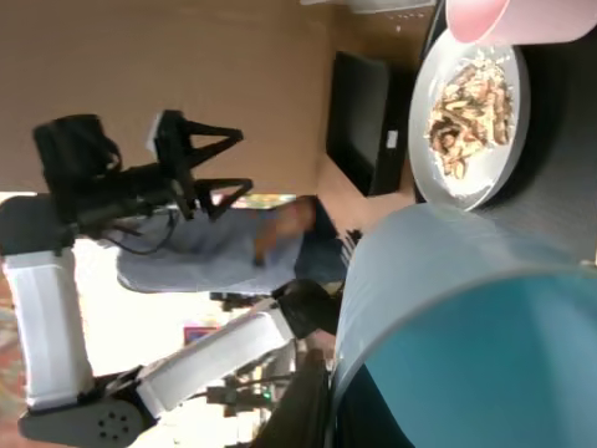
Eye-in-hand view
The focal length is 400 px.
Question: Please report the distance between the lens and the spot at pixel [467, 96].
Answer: about 379 millimetres

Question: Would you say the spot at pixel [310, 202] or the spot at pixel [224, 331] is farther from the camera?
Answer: the spot at pixel [310, 202]

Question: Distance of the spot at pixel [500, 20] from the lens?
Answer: about 234 millimetres

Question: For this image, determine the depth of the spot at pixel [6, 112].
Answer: about 818 millimetres

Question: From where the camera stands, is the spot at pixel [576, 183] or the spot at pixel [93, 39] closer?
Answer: the spot at pixel [576, 183]

